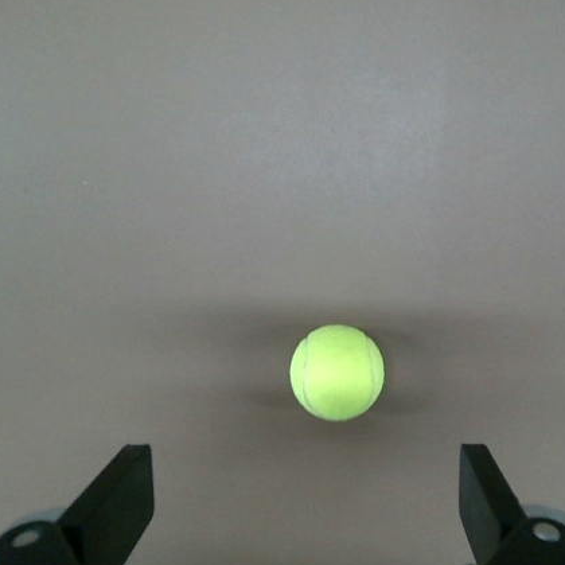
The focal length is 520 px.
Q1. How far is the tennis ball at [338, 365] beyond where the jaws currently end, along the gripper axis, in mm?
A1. 179 mm.

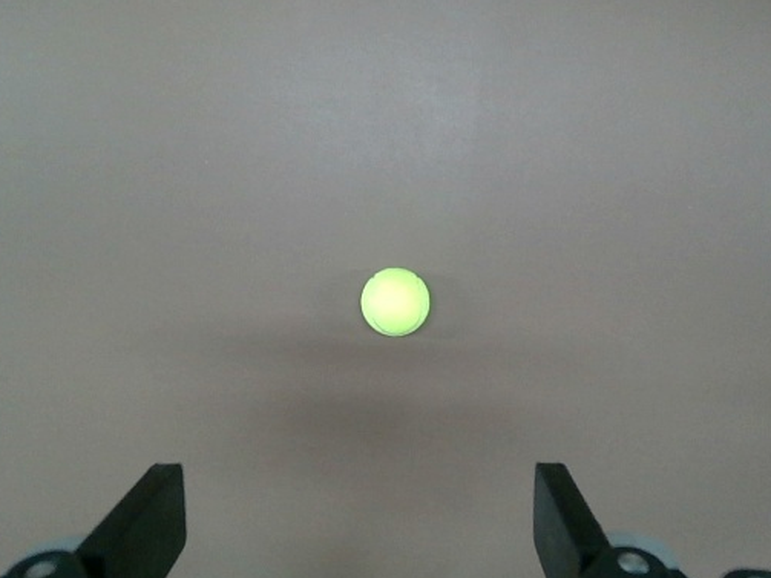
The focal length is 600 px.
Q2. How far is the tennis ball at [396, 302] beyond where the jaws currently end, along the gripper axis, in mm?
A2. 393 mm.

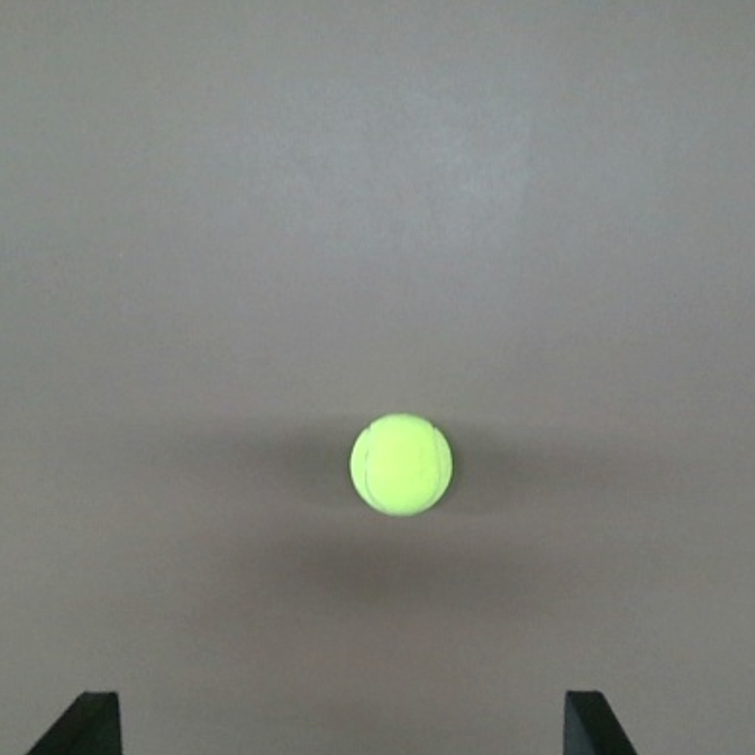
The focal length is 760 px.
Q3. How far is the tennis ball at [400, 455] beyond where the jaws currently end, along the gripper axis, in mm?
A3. 309 mm.

